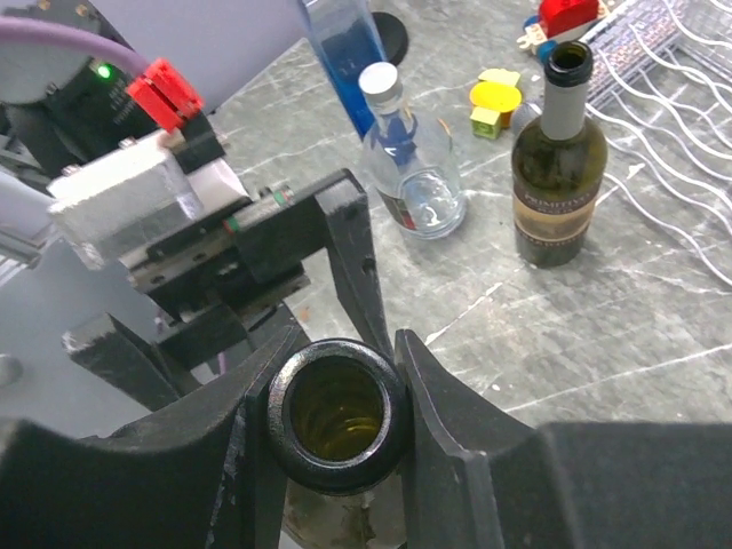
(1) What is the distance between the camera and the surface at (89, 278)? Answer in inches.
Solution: 29.3 inches
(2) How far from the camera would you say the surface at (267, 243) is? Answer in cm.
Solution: 22.7 centimetres
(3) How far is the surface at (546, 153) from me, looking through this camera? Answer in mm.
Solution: 377 millimetres
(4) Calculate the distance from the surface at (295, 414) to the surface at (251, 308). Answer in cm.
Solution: 18.4 centimetres
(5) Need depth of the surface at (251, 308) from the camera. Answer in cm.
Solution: 27.7 centimetres
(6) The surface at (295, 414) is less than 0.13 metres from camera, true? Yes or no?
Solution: Yes
